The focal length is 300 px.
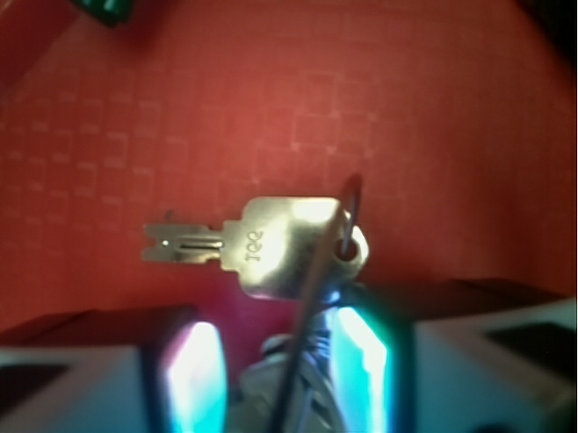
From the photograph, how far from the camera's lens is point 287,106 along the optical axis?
67mm

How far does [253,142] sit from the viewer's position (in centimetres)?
6.9

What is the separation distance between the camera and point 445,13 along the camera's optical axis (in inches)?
2.45

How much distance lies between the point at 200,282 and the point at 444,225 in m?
0.059

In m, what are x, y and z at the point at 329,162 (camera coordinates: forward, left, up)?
(0.068, -0.012, 0.013)

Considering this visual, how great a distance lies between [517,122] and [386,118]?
30mm

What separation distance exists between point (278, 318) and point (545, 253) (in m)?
0.065

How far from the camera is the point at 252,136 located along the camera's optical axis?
2.70 inches

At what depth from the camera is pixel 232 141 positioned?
0.069 meters

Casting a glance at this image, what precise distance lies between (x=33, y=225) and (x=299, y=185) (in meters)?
0.071

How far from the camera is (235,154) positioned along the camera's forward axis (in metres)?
0.069

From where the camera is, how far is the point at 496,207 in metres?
0.065

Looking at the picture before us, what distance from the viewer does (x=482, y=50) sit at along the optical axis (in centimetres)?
6.2

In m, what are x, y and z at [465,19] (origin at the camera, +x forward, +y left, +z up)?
(0.062, -0.043, 0.046)

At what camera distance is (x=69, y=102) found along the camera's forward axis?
72 millimetres

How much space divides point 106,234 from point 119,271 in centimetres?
1.0

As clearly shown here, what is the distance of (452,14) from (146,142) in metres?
0.077

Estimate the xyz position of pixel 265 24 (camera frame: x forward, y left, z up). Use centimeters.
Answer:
(6.6, 0.2, 4.5)
